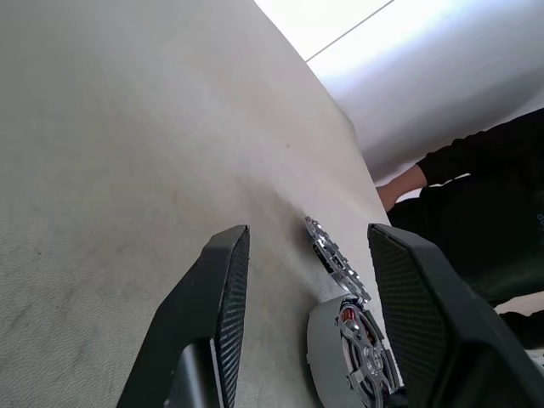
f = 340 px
Which has the larger depth value, the spot at <254, 377> or the spot at <478, 145>?
From the camera's viewpoint, the farther of the spot at <254, 377> and the spot at <478, 145> is the spot at <478, 145>.

Who's closer to the camera, the spot at <347, 119> or the spot at <375, 243>?
In the comparison between the spot at <347, 119> and the spot at <375, 243>, the closer to the camera is the spot at <375, 243>.

I wonder if the spot at <110, 355> is further away from the camera than the spot at <341, 392>. (Y/N)
N.

What is the depth value of the spot at <2, 213>?
The photo places the spot at <2, 213> at a depth of 10.5 centimetres.

How far is the spot at <254, 377> to the spot at <478, 145>?
Straight-line distance, the spot at <254, 377> to the spot at <478, 145>: 89.3 centimetres.

